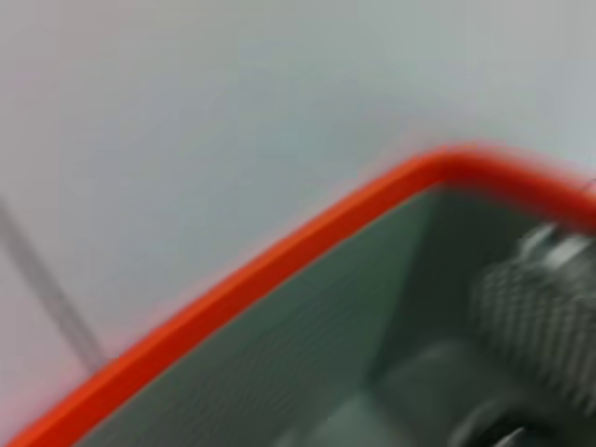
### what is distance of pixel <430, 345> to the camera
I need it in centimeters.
About 48.4 centimeters.

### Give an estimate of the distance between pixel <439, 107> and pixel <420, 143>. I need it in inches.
About 1.1 inches.

